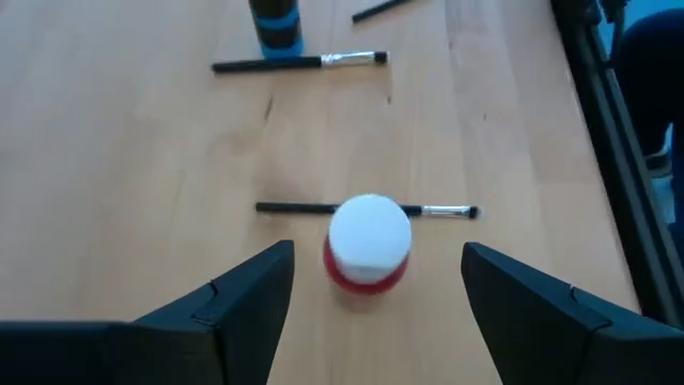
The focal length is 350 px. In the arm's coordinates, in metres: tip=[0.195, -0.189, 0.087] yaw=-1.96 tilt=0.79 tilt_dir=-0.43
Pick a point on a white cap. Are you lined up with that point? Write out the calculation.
White cap: pixel (368, 245)
Spot straight below the gripper: (376, 257)
Gap right in the image ≈ -0.003 m
Gap up in the image ≈ 0.004 m
Image right, in the arm's axes = (cos(yaw), sin(yaw)) = (cos(-1.96), sin(-1.96)) = (-0.379, -0.925)
Image up, in the arm's axes = (-sin(yaw), cos(yaw)) = (0.925, -0.379)
Move = gap right × image right + gap up × image up = -0.003 × (-0.379, -0.925) + 0.004 × (0.925, -0.379) = (0.005, 0.001) m
New position = tip + move = (0.195, -0.189) + (0.005, 0.001) = (0.200, -0.188) m
Length of the move = √(0.005² + 0.001²) = 0.005 m
Lined up (within 0.02 m)? 0.005 < 0.02, so yes
